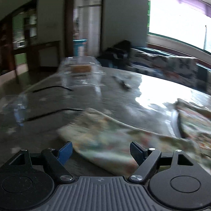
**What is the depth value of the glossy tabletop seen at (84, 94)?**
approximately 343 mm

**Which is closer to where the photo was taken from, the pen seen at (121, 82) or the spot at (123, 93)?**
the spot at (123, 93)

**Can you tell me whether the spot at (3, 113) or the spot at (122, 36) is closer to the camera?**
the spot at (3, 113)

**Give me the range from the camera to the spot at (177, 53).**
approximately 1839 mm

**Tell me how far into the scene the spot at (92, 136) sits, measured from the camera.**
approximately 205 mm

